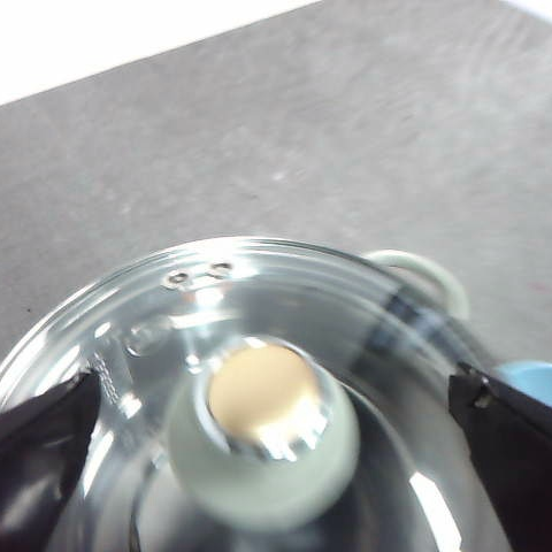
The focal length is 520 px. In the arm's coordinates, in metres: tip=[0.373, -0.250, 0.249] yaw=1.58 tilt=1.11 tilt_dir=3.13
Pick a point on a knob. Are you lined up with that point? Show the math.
Knob: at (263, 431)
Going straight down, the gripper lands at: (272, 479)
Gap right in the picture ≈ -0.003 m
Gap up in the picture ≈ 0.007 m
Picture right, in the arm's axes = (cos(yaw), sin(yaw)) = (cos(1.58), sin(1.58)) = (-0.009, 1.000)
Picture up, in the arm's axes = (-sin(yaw), cos(yaw)) = (-1.000, -0.009)
Move = gap right * picture right + gap up * picture up = -0.003 * (-0.009, 1.000) + 0.007 * (-1.000, -0.009) = (-0.007, -0.003) m
New position = tip + move = (0.373, -0.250) + (-0.007, -0.003) = (0.366, -0.253) m
Length of the move = sqrt((-0.007)^2 + (-0.003)^2) = 0.008 m
Lined up (within 0.02 m)? 0.008 < 0.02, so yes
